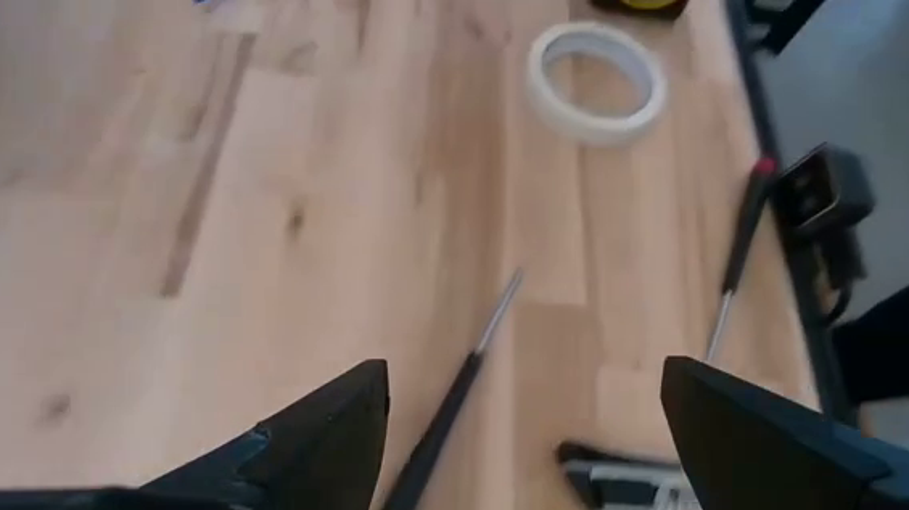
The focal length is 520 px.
The straight-line distance between the gripper tips and the screwdriver located at (441,435) is 15.7 centimeters.
